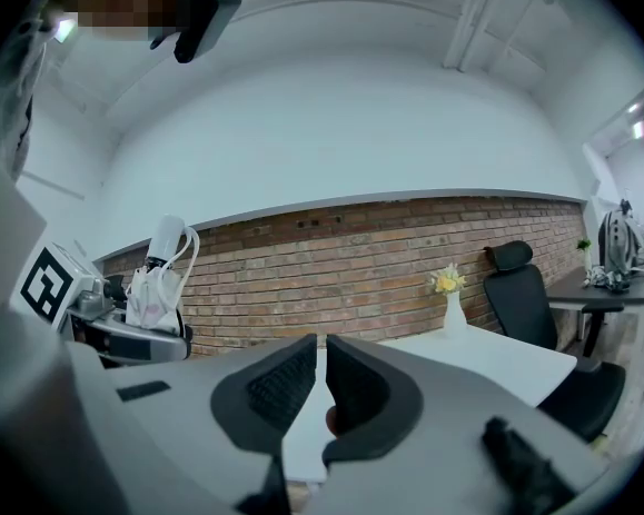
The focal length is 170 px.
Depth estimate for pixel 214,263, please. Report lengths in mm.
878mm, roughly.
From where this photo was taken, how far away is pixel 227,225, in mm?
That's 899mm.
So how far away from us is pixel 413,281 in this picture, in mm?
Close to 779mm.
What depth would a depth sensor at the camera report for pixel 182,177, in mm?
It's 783mm away.
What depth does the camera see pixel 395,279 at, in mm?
I'd say 788mm.
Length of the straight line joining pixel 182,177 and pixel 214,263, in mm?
Best guess: 567mm.
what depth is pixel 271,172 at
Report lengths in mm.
About 738mm from the camera.
